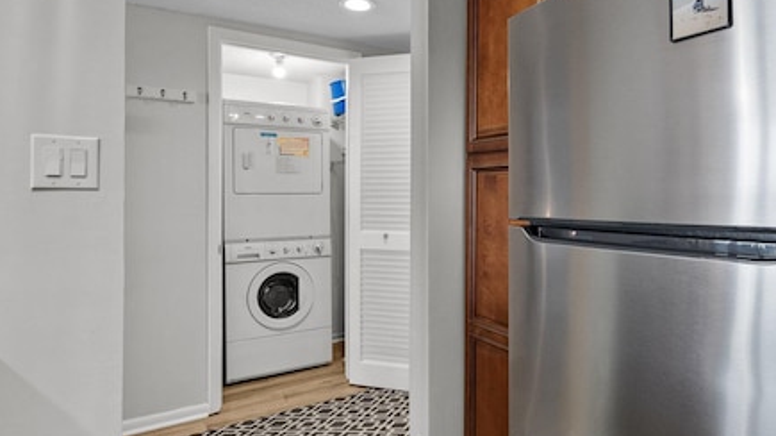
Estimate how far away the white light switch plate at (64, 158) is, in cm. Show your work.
Opposite edges: (29, 162), (99, 162)
True size ~ 17.7 cm
Size in pixels = 99 - 29 = 70 px
Focal length ~ 510 px
Depth = focal length * true size / size in pixels = 510 * 17.7 / 70 = 129.0 cm
